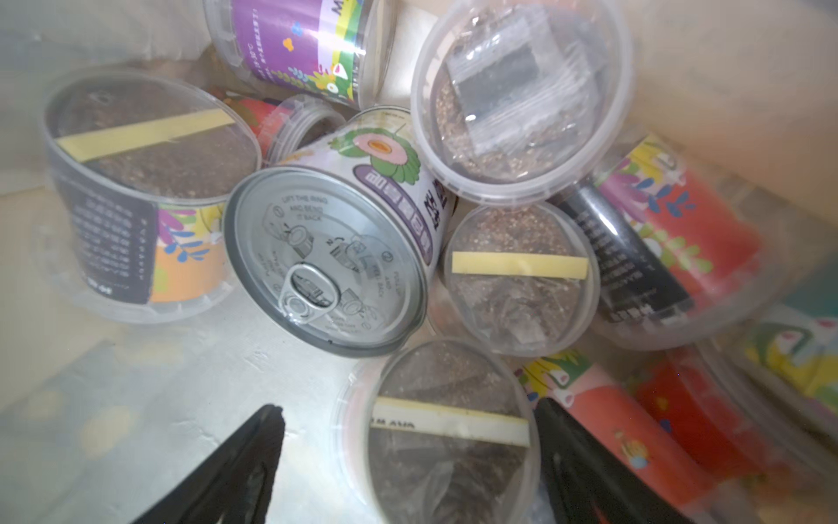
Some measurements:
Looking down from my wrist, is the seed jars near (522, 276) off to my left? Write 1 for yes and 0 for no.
0
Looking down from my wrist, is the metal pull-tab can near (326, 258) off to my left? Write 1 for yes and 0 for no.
1
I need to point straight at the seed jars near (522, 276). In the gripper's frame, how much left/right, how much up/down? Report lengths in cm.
4.2 cm right, 3.0 cm up.
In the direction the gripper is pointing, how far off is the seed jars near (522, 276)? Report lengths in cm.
3.6 cm.
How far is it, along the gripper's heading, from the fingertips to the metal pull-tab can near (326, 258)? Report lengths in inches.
1.6 in.
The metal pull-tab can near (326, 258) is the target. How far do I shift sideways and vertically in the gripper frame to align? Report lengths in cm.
3.4 cm left, 3.5 cm up.
